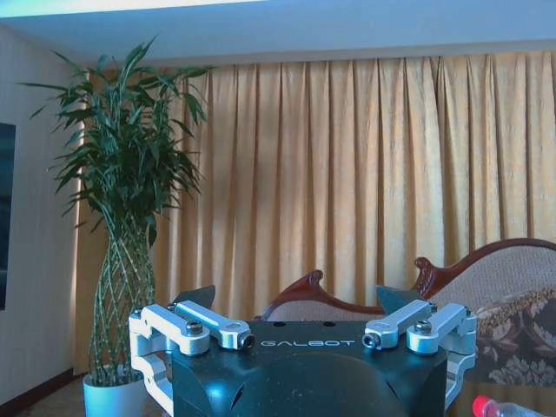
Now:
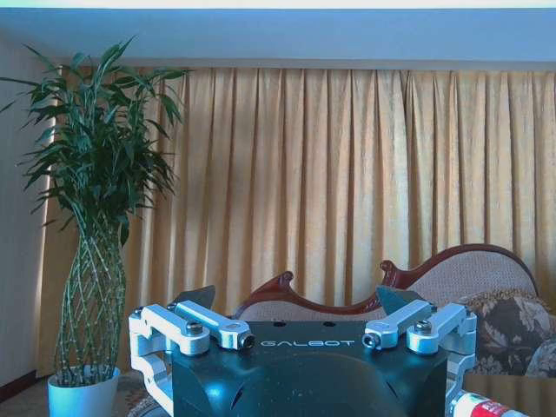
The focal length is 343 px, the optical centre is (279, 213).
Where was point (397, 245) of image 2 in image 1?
[431, 241]
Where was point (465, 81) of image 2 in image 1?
[502, 64]
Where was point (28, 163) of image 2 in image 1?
[58, 167]
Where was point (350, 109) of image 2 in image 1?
[378, 100]
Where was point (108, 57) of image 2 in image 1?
[131, 58]
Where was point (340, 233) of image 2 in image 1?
[370, 229]
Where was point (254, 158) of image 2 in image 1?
[280, 155]
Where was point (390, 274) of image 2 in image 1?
[426, 271]
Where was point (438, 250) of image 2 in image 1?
[476, 246]
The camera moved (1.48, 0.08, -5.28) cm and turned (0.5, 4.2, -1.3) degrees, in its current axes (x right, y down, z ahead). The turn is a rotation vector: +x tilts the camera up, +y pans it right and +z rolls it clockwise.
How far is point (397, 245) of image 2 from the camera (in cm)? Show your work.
Same point in image 1: (431, 241)
Lens distortion: small
Corrected for the turn = (431, 241) rotated by (-0.5, -4.2, 1.3) degrees = (401, 246)
Disparity in x = 401 − 397 = 4 px, too small to triangulate
Estimated depth ≈ 237.2 cm
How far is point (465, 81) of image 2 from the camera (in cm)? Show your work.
Same point in image 1: (502, 64)
Lens distortion: small
Corrected for the turn = (502, 64) rotated by (-0.5, -4.2, 1.3) degrees = (470, 78)
Disparity in x = 470 − 465 = 5 px, too small to triangulate
Estimated depth ≈ 253.1 cm
